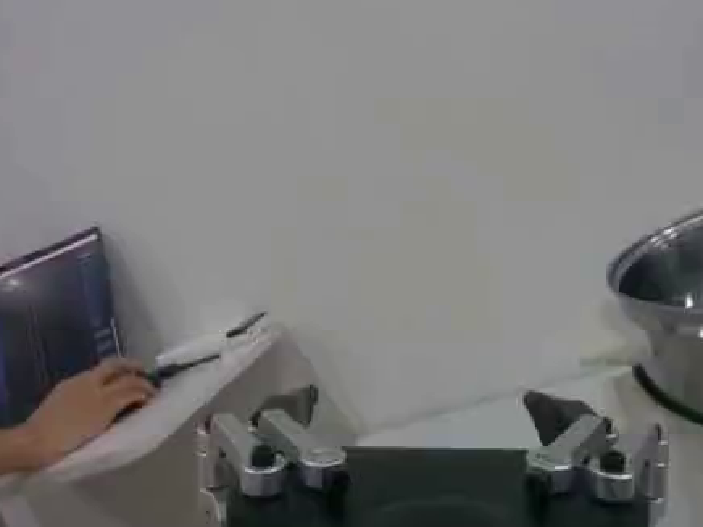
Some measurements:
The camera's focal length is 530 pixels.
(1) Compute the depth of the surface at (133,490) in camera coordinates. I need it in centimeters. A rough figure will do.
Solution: Around 100 cm.
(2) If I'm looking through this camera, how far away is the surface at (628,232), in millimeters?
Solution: Around 655 mm.
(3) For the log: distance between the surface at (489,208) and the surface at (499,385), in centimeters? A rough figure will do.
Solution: Around 26 cm.
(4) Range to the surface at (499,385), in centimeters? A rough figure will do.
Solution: Around 75 cm.
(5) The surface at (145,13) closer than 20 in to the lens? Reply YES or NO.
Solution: NO.
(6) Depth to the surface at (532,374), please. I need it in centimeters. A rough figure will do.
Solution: Around 73 cm.
